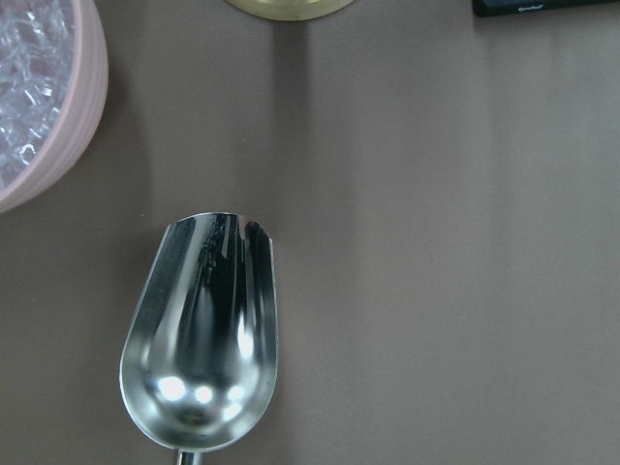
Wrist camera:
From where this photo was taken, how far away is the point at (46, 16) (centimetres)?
It's roughly 25.9 cm from the lens.
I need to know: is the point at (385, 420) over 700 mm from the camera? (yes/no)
no
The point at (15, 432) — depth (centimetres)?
32.0 cm.
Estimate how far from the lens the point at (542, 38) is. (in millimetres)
Roughly 303 mm from the viewpoint.
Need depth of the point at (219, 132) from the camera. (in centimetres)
31.0 cm, roughly.
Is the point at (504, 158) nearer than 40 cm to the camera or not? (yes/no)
yes
